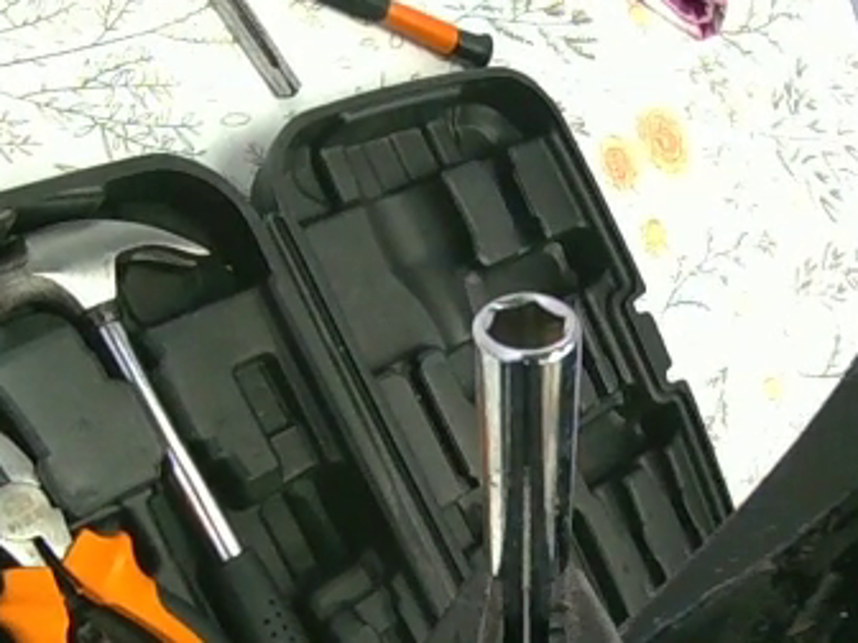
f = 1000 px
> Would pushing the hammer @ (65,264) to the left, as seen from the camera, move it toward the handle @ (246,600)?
No.
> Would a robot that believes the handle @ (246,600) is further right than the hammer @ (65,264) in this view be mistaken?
No.
